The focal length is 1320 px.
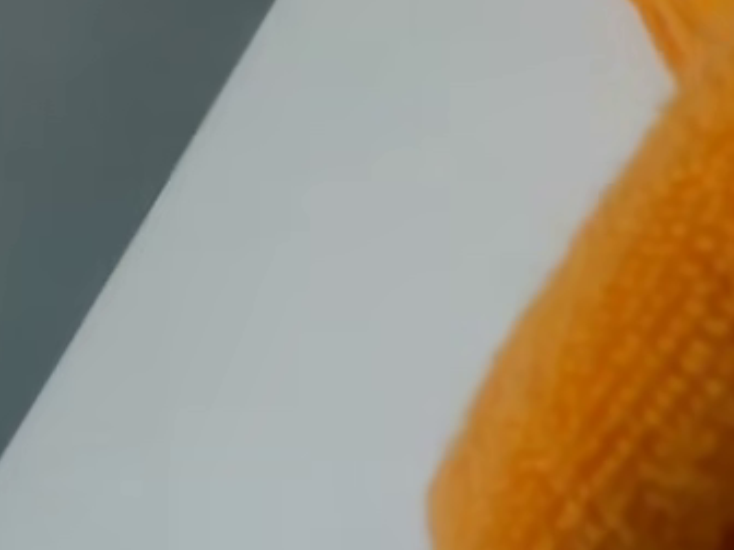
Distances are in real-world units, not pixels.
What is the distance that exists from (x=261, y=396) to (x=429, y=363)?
6.1 cm

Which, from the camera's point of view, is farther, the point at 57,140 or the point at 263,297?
the point at 57,140

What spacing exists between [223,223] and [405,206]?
0.232ft

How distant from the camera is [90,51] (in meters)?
0.480

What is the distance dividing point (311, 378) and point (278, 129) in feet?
0.202

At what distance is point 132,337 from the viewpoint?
14.47 inches

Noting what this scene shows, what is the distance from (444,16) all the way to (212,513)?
136mm

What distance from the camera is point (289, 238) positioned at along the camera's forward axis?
0.313m

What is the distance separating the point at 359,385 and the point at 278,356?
32mm

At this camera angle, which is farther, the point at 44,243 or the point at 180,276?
the point at 44,243

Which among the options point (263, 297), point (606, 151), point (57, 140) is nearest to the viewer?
point (606, 151)

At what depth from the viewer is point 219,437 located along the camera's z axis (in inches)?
12.97

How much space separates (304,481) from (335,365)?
0.028m

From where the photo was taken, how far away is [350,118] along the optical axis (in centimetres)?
29.8

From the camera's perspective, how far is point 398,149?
0.930ft

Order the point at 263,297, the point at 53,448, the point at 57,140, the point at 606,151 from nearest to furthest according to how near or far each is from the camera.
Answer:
the point at 606,151
the point at 263,297
the point at 53,448
the point at 57,140

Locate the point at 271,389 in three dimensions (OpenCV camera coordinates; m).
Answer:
(-0.022, 0.027, 0.314)

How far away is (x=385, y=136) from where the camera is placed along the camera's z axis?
287mm

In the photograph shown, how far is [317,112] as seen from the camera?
0.308m

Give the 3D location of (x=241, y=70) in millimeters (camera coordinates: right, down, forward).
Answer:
(-31, -51, 334)

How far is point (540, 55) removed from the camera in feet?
0.828

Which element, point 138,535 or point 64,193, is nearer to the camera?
point 138,535

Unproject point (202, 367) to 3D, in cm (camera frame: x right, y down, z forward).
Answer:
(-4.1, 2.3, 33.8)
